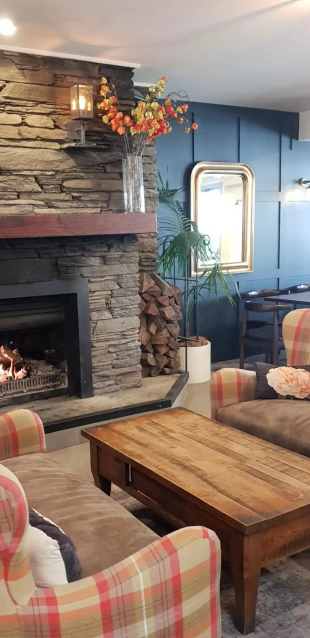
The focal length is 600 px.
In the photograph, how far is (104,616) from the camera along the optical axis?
143 centimetres

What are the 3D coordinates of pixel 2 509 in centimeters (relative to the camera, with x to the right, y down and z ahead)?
(-32, 41, 127)

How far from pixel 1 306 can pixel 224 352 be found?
267cm

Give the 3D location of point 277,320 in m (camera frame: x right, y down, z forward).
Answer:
(1.07, 0.02, 5.28)

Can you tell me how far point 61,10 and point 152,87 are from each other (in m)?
0.96

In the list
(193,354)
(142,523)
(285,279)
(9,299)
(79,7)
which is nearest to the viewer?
(142,523)

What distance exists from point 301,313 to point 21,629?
2486 millimetres

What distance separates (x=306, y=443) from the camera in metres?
2.66

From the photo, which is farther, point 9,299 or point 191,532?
point 9,299

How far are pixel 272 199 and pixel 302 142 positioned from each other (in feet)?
2.30

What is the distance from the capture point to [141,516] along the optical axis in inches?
109

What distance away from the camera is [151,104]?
382 centimetres

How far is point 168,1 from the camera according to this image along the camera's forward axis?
2899 millimetres

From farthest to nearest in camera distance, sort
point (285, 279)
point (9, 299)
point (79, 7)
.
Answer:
point (285, 279), point (9, 299), point (79, 7)

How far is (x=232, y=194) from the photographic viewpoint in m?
5.66

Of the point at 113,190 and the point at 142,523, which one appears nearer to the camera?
the point at 142,523

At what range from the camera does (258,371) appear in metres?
3.20

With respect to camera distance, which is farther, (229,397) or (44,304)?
(44,304)

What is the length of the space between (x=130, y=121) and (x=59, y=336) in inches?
60.2

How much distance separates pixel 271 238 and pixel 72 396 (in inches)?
114

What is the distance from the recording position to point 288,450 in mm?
2452

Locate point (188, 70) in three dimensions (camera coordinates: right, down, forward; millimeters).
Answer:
(232, -1726, 4251)

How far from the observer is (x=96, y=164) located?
3.97 m
